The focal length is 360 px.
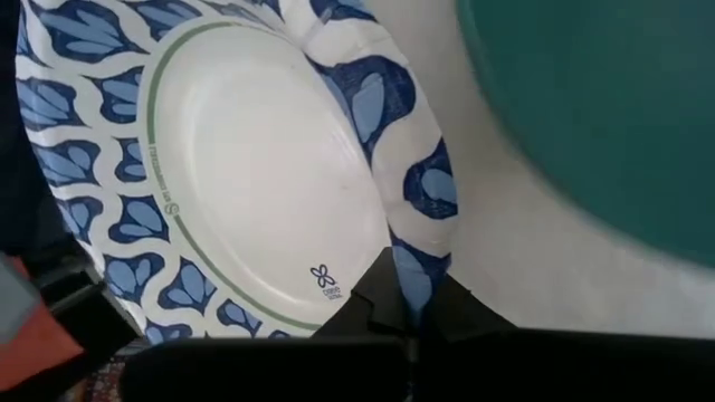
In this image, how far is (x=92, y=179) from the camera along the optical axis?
161 mm

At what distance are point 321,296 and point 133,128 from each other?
0.11m

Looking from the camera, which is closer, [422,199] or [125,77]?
[422,199]

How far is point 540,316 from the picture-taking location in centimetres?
17.6

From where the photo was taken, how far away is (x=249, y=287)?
0.17 metres

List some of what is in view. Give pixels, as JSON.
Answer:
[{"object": "green bowl", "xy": [603, 112]}]

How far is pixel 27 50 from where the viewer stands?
0.13 m

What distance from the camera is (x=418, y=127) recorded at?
7.3cm

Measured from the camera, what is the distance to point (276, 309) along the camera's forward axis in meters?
0.17

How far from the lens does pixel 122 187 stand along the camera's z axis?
0.17 meters

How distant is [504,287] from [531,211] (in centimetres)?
4.2

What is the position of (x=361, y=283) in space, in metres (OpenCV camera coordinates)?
(0.000, 0.018, 0.080)

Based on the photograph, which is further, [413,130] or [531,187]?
[531,187]

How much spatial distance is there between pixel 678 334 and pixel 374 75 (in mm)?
181

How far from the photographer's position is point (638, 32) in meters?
0.13

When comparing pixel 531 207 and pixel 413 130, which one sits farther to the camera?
pixel 531 207

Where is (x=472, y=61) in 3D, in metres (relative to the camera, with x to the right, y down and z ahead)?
(0.047, -0.059, 0.150)
